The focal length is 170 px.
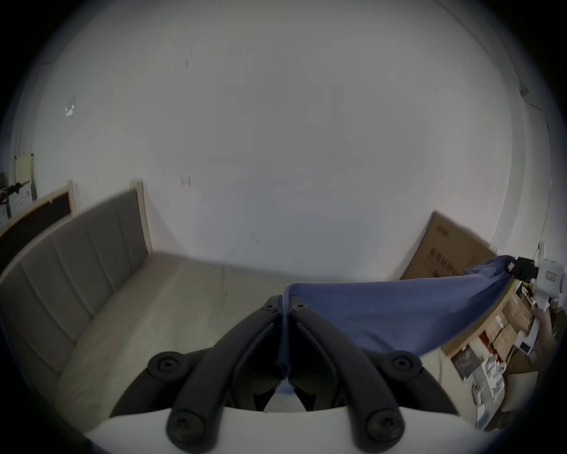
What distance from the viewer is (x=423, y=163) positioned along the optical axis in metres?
0.576

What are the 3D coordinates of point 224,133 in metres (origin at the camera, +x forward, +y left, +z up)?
(0.539, 0.221, 0.352)

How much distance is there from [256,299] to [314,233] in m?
0.366

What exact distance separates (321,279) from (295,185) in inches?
18.85

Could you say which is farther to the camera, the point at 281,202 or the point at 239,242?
the point at 239,242

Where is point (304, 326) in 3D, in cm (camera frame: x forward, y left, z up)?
(7.3, -1.0, -4.9)

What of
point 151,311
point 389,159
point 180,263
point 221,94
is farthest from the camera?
point 180,263

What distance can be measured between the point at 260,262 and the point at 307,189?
397 mm

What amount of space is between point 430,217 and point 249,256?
100.0 cm

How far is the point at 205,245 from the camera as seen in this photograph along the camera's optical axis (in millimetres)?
740

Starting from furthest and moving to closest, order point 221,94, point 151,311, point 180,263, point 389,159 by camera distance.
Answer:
point 180,263 → point 389,159 → point 221,94 → point 151,311

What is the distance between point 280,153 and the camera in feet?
1.900

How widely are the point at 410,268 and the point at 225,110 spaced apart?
1.251 metres

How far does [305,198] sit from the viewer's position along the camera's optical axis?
0.654 metres

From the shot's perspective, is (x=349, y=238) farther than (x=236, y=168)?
Yes

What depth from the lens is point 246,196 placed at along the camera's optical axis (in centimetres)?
64.7

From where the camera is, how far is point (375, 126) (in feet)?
1.728

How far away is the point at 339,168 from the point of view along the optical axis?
60.5cm

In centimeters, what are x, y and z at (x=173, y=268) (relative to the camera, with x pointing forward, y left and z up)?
(64.4, 50.2, -18.7)

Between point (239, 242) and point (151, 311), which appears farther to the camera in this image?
point (239, 242)

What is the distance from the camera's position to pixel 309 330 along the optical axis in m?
0.070

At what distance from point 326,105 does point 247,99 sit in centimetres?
28.8

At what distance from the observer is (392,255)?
2.605 ft
